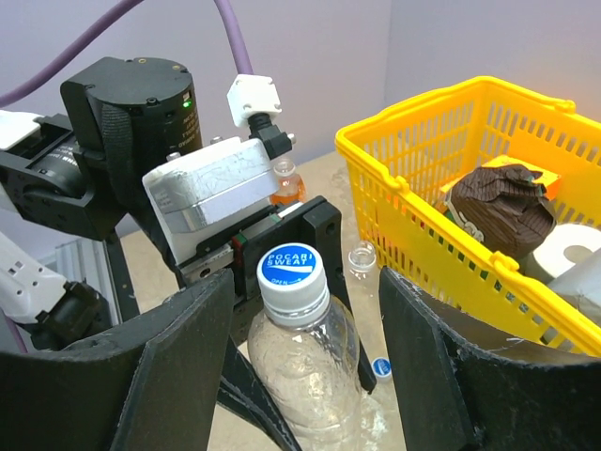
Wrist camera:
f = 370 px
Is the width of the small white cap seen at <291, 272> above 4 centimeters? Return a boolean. False
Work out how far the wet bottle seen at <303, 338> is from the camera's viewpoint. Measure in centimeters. 17 centimeters
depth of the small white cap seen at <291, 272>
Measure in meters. 0.16 meters
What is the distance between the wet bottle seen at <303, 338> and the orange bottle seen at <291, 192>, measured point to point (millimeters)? 387 millimeters
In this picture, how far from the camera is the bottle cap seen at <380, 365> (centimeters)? 51 centimeters
